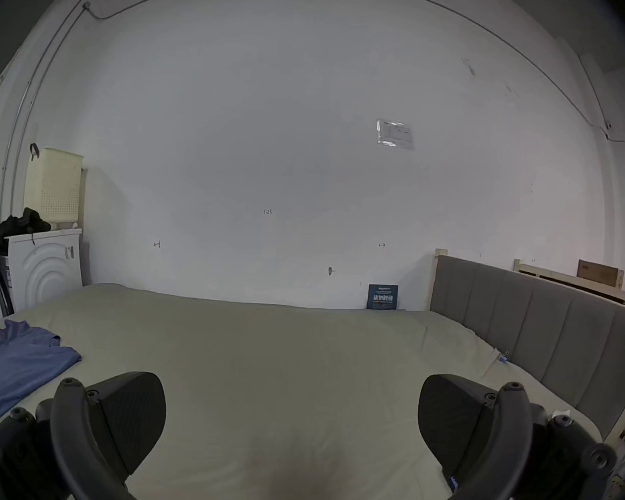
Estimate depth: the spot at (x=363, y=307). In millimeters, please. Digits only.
1201
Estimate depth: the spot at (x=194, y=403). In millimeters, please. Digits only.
369
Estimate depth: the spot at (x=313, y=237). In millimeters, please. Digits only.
1154
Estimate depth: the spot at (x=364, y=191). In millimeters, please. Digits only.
1155
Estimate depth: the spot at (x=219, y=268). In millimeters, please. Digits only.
1127
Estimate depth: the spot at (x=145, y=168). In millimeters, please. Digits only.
1042
